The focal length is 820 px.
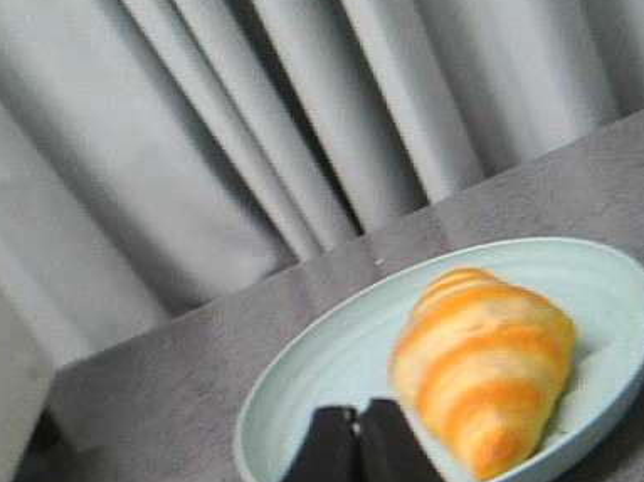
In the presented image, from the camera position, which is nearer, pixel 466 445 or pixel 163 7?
pixel 466 445

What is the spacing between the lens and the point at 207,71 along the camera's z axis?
60.0 centimetres

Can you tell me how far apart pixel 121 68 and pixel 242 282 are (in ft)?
0.63

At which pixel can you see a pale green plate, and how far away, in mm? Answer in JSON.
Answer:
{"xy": [311, 380], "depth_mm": 442}

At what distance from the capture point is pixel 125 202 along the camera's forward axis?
0.65 meters

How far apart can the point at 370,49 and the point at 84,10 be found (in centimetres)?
20.4

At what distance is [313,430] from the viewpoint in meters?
0.10

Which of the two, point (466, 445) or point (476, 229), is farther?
point (476, 229)

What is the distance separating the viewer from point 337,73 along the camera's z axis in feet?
1.97

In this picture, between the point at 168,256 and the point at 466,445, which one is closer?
the point at 466,445

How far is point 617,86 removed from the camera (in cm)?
63.5

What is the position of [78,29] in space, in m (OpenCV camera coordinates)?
(-0.175, -0.153, 0.608)

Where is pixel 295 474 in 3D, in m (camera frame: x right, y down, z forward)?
(-0.003, 0.026, 0.092)

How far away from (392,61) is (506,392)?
1.129 ft

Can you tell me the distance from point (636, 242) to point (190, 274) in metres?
0.36

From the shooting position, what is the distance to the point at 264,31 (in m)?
0.60

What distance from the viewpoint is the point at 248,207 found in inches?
25.87

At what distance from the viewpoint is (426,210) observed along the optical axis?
2.068ft
